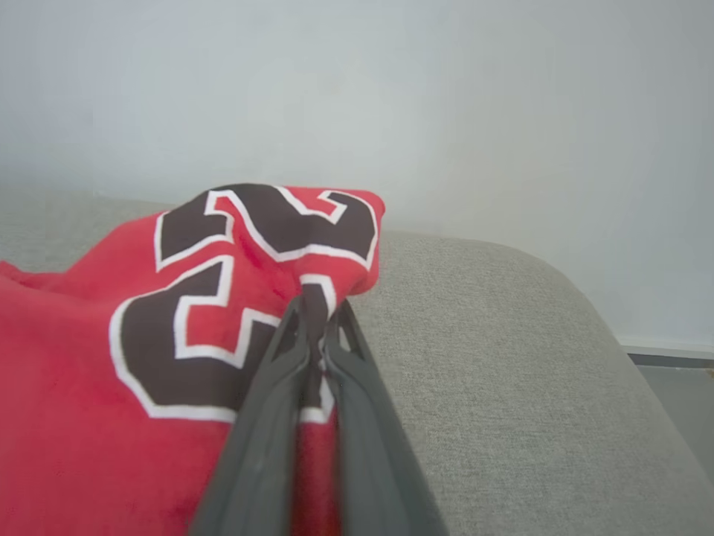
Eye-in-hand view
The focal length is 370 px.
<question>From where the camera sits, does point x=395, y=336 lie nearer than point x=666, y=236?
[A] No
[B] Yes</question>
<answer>B</answer>
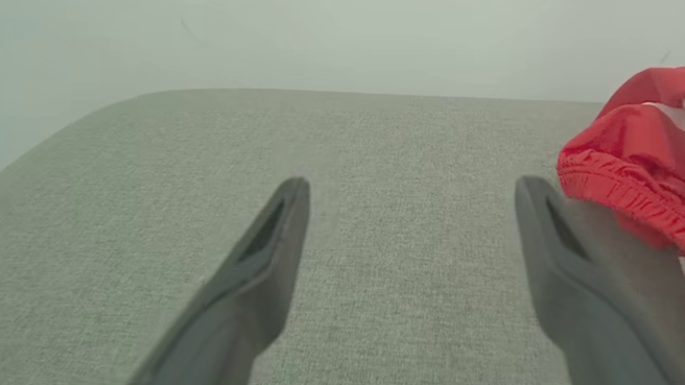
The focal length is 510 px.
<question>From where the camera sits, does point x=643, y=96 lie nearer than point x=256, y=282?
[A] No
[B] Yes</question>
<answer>A</answer>
